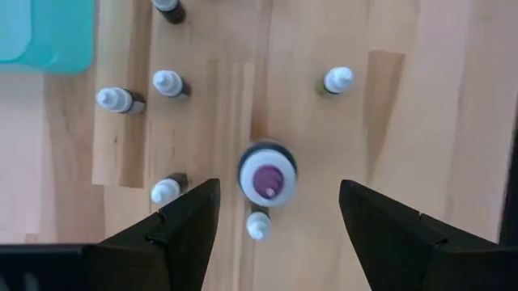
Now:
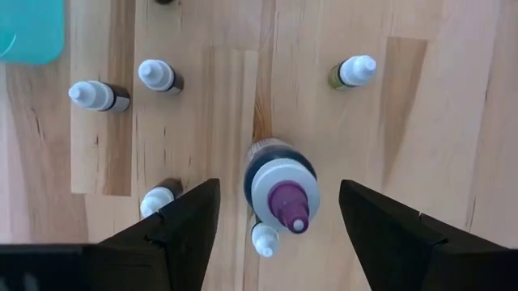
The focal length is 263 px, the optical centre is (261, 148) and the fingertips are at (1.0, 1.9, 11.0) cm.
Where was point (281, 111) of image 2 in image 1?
[275, 114]
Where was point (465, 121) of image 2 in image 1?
[441, 127]
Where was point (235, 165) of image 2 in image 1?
[233, 161]
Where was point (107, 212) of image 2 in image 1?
[122, 202]
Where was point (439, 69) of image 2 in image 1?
[416, 79]
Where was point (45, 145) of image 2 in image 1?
[73, 143]
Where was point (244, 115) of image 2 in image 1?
[242, 117]
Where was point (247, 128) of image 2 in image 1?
[245, 129]
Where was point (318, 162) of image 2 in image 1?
[305, 159]
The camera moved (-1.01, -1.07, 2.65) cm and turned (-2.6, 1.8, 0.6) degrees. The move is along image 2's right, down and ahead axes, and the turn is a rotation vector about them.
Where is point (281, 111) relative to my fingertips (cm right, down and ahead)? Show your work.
Same point in image 1: (275, 114)
Lens distortion: small
Without the rotation = (275, 114) rotated by (2.6, -1.8, -0.6) degrees = (266, 102)
Parallax in x = 266 - 281 = -15 px
Pixels from centre = 266 - 261 = 5 px
Depth = (focal length × move right - pixels from centre × move ahead) / parallax = (263 × (-1.01) - 5 × 2.65) / (-15) = (-265.63 - 13.25) / (-15) = -278.88 / (-15) = 18.6 cm
Right of the camera = (x - centre x) × depth / focal length = (281 - 261) × 18.6 / 263 = 1.4 cm
Down from the camera = (y - centre y) × depth / focal length = (111 - 148) × 18.6 / 263 = -2.6 cm
From the fingertips = (right, down, depth) - fingertips = (1.4, -2.6, 18.6) - (1.0, 1.9, 11.0) = (0.4, -4.5, 7.6) cm
Is that point where the fingertips would close? no
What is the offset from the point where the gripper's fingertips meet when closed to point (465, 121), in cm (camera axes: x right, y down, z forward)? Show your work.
Same point in image 1: (441, 127)
Lens distortion: small
Without the rotation = (441, 127) rotated by (2.6, -1.8, -0.6) degrees = (430, 114)
Parallax in x = 430 - 465 = -35 px
Pixels from centre = 430 - 261 = 169 px
Depth = (focal length × move right - pixels from centre × move ahead) / parallax = (263 × (-1.01) - 169 × 2.65) / (-35) = (-265.63 - 447.85) / (-35) = -713.48 / (-35) = 20.4 cm
Right of the camera ≈ 16.1 cm
Down from the camera ≈ -2.1 cm
From the fingertips = (right, down, depth) - fingertips = (16.1, -2.1, 20.4) - (1.0, 1.9, 11.0) = (15.1, -4.0, 9.4) cm
Is that point where the fingertips would close? no
